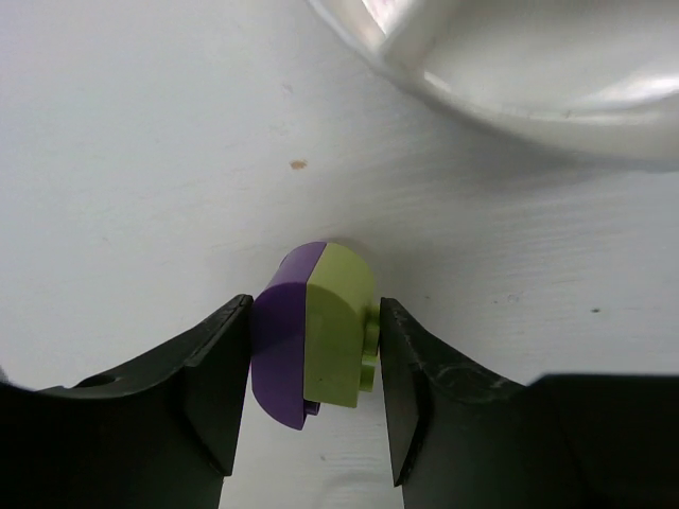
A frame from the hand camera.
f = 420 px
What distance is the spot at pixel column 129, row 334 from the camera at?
Somewhere near 9.5 in.
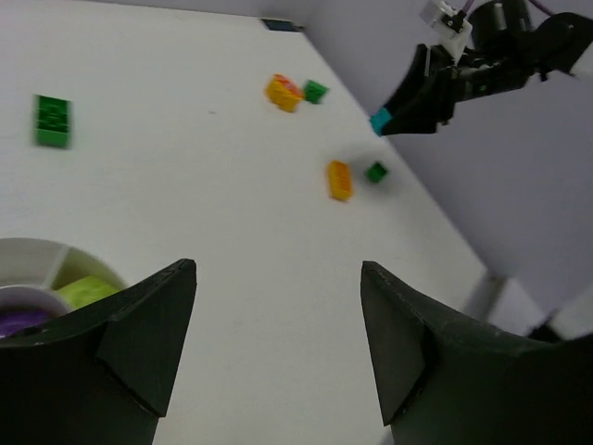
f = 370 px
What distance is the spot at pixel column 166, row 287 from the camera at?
Somewhere near 4.6 in.
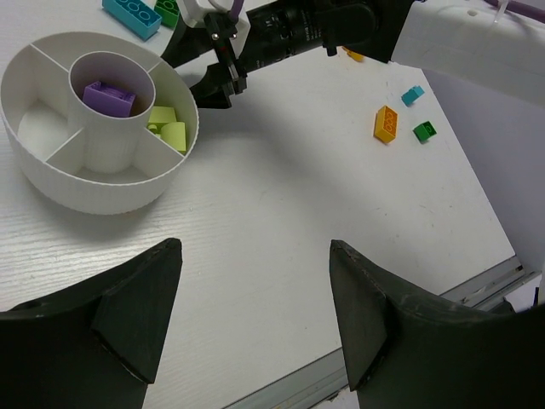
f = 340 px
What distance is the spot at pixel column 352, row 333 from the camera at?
Somewhere near 4.3 in.
